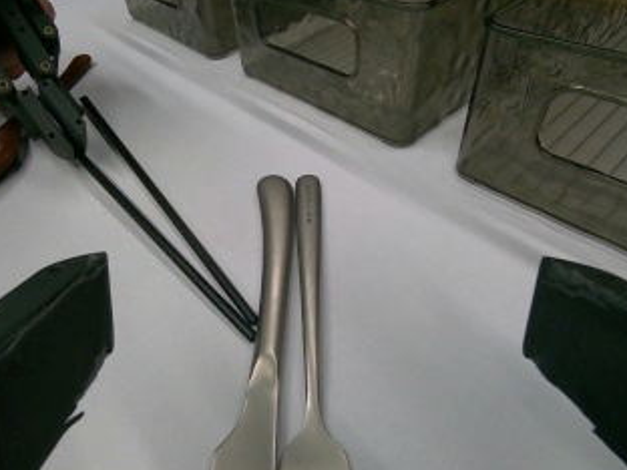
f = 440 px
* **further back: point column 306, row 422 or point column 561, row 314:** point column 306, row 422
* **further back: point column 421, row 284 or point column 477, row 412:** point column 421, row 284
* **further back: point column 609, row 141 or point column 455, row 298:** point column 609, row 141
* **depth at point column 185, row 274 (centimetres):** 20
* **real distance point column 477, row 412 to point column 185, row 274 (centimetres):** 13
